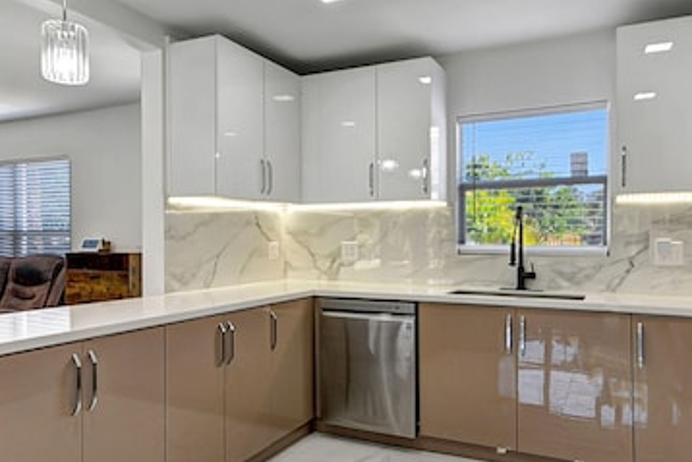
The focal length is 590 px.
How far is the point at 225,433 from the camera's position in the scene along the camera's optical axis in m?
2.70

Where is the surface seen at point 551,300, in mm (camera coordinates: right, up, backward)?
(1000, -339, -2876)

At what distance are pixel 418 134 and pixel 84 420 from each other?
234 cm

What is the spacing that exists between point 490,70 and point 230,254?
196cm

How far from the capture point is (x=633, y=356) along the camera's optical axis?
8.88ft

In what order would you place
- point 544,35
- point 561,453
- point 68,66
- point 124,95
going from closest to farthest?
point 68,66 < point 561,453 < point 544,35 < point 124,95

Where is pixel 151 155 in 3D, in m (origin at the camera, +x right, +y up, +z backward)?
(-1.05, 0.41, -3.17)

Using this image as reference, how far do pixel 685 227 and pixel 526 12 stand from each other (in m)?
1.40

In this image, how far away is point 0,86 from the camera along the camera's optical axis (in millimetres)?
4647

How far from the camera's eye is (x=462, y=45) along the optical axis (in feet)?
11.7

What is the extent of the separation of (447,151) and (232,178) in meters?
1.36

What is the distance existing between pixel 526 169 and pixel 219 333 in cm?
206

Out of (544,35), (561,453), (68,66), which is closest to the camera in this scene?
(68,66)

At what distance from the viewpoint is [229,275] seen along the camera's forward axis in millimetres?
3619

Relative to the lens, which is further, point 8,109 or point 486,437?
point 8,109

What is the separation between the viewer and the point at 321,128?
3.79 meters

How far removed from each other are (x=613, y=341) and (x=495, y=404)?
66 centimetres

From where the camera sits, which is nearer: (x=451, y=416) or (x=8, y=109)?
(x=451, y=416)

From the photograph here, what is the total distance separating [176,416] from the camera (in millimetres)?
2404

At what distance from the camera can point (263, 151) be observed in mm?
3486

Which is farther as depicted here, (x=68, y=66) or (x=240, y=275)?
(x=240, y=275)

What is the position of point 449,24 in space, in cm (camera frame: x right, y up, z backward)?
(56, 113, -324)

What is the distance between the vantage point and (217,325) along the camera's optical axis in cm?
267
